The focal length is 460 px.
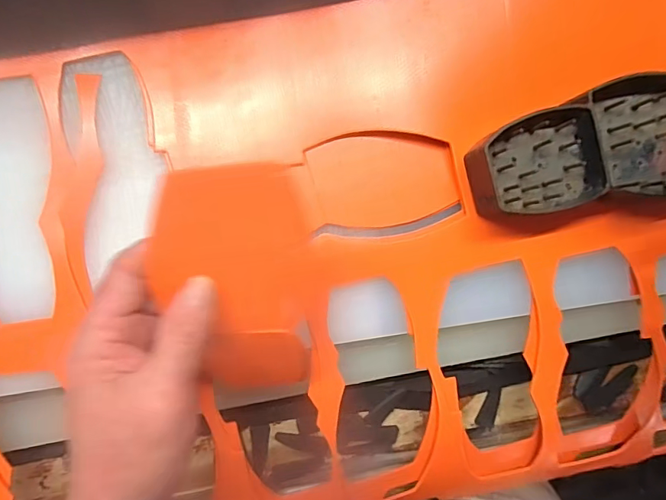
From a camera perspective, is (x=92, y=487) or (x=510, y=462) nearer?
(x=92, y=487)

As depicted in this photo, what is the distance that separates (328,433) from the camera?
1.052ft

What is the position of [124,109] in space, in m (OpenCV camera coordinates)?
(-0.140, -0.093, 0.304)

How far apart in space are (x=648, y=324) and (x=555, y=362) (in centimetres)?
7.1

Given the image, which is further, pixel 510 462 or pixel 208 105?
pixel 510 462

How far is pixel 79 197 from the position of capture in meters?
0.301

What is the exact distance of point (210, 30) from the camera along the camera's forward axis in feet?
0.993

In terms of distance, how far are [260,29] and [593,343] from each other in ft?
1.151

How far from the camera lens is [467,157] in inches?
12.51

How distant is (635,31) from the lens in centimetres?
31.3

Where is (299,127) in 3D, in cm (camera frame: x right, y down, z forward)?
(-2.3, -8.2, 30.9)

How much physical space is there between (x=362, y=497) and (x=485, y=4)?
0.349 metres

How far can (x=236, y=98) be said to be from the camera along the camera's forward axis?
1.003ft

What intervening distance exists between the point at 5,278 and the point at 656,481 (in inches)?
60.81

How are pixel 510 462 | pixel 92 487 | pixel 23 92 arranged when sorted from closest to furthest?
pixel 92 487 < pixel 23 92 < pixel 510 462

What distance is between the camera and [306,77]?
0.309 m

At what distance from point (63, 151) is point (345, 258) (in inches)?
7.96

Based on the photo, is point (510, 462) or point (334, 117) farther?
point (510, 462)

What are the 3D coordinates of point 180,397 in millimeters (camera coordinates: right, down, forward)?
(-69, 66, 203)

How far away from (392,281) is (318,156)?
0.328 ft

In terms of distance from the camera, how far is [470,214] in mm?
322

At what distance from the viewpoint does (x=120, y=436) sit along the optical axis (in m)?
0.192

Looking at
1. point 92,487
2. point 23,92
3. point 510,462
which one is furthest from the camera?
point 510,462
